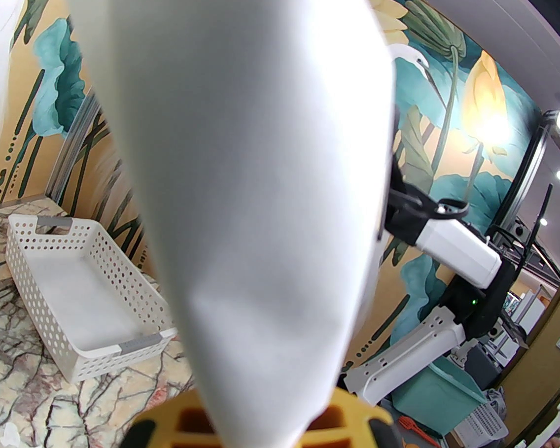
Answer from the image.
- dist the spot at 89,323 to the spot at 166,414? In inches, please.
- 19.1 in
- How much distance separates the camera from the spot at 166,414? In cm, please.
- The depth is 6.2 cm.
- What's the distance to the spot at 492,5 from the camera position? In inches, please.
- About 54.6 in from the camera.
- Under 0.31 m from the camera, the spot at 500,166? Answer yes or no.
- No
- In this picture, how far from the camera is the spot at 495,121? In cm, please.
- Estimated at 66.7 cm.
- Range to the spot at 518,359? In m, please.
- Estimated at 2.674 m.
